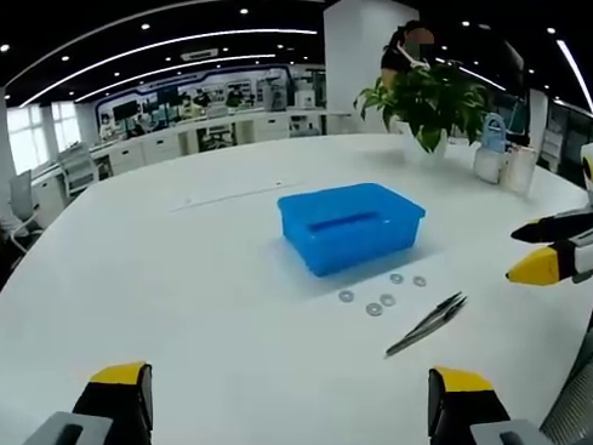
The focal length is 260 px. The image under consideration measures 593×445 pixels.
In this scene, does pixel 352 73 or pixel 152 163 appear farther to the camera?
pixel 352 73

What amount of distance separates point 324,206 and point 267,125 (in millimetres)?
2439

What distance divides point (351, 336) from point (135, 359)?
21.0 cm

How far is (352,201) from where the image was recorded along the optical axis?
395 mm

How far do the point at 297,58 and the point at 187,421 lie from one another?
220.05 inches

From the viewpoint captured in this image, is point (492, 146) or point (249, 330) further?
point (492, 146)

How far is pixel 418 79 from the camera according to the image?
571 millimetres

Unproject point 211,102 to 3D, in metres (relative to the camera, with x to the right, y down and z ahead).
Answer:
(-1.639, -2.384, 4.431)

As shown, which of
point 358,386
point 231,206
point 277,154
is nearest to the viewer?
point 358,386

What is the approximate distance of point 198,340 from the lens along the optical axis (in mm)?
212

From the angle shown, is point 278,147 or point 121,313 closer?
point 121,313

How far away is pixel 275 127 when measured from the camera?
2.618 m

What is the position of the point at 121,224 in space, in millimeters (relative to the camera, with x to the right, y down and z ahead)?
(-362, -2, 442)

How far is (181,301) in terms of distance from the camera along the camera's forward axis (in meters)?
0.258

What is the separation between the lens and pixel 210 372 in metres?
0.181

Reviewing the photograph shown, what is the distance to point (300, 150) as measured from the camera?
0.852 metres

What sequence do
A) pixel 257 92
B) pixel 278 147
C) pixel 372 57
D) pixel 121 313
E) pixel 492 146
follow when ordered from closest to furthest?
pixel 121 313 < pixel 492 146 < pixel 278 147 < pixel 372 57 < pixel 257 92

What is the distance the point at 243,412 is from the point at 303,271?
178mm

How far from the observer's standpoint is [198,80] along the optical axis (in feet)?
13.887

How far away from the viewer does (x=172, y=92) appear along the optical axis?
13.488ft

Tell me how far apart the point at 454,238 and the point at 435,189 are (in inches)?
8.47

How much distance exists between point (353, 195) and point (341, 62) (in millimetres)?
3279

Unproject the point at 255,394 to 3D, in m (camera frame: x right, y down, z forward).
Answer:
(-0.032, 0.134, 0.165)
